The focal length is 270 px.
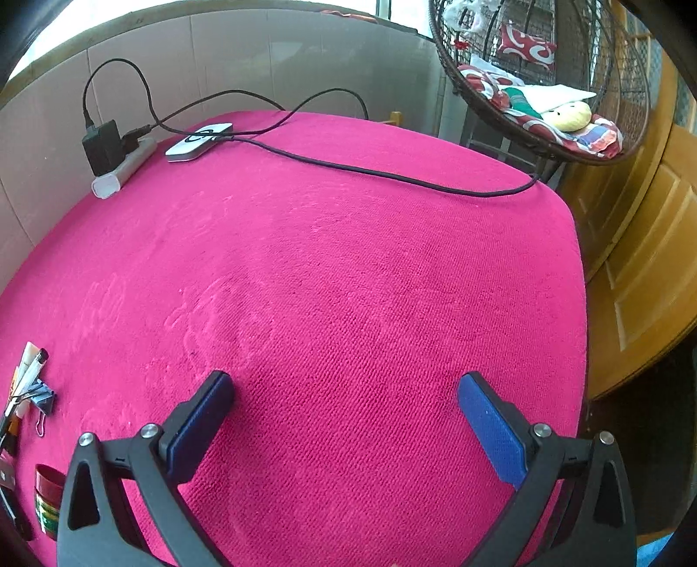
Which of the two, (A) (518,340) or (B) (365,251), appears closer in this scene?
(A) (518,340)

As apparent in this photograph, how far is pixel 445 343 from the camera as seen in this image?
4.85 inches

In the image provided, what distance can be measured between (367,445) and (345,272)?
3.57 inches

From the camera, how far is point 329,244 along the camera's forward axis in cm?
16.2

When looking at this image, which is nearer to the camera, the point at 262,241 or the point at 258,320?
the point at 258,320

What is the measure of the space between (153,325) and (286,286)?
8.4 centimetres

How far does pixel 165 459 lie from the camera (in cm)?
5.4

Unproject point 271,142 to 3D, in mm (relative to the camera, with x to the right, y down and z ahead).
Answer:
(-87, -175, 268)

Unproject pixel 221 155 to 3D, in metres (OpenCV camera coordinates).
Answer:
(-0.143, -0.158, 0.255)

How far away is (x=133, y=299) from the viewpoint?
135 millimetres

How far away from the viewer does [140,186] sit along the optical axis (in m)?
0.230

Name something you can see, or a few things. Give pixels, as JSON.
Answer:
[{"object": "wicker hanging chair", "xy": [545, 87]}, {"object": "wooden door", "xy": [641, 262]}, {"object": "black cable", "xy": [392, 175]}, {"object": "white power strip", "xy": [122, 166]}, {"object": "jar", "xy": [48, 493]}]

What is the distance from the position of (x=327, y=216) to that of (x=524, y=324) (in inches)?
5.66

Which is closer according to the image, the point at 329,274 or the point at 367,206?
the point at 329,274

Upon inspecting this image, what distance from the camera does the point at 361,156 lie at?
0.781ft

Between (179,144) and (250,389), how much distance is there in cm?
33.6

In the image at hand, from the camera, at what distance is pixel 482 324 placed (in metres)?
0.129

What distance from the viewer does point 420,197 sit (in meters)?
0.196
